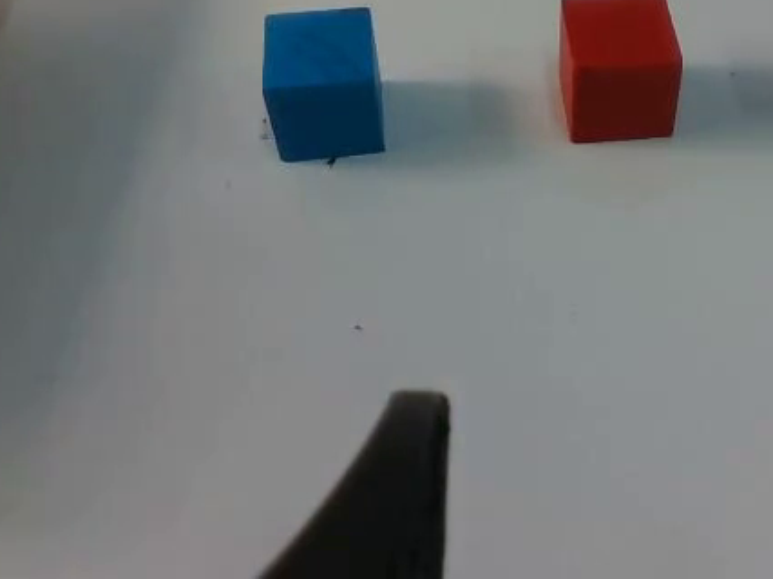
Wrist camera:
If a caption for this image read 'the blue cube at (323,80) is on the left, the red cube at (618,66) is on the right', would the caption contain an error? No
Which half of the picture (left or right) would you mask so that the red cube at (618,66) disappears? Right
